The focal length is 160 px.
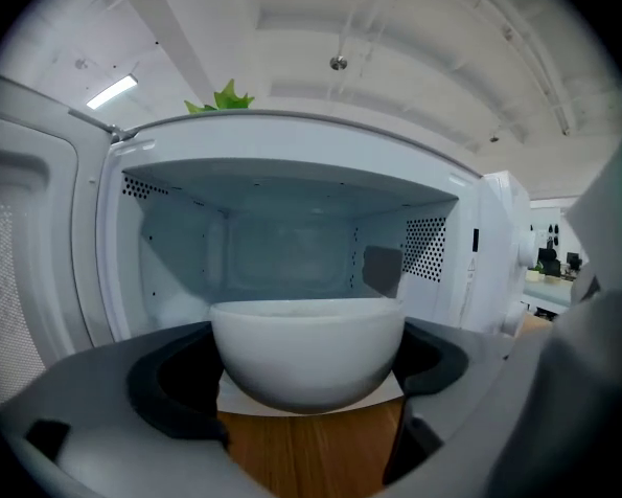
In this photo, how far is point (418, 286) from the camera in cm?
16.2

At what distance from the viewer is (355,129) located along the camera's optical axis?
8.6 cm

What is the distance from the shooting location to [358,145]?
8.7 cm

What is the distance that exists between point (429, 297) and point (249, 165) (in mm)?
206

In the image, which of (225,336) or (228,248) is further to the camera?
(228,248)

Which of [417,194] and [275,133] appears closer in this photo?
[275,133]

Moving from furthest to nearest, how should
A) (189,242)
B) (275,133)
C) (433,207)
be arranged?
(189,242) > (433,207) > (275,133)

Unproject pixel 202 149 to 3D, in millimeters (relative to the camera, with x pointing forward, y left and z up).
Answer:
(75, 66, 61)

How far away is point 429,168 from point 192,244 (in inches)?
11.70

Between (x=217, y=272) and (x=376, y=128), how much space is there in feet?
1.100

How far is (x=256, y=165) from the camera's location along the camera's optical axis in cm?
9.0

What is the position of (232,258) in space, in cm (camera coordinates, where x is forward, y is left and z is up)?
(31.7, 16.9, -2.2)

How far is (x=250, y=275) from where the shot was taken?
0.333 meters

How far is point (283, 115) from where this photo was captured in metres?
0.078

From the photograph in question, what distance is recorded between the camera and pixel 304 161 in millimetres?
85

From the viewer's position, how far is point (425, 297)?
0.488ft

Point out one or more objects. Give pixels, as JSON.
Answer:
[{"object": "white microwave", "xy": [283, 187]}]

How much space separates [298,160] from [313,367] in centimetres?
9.9
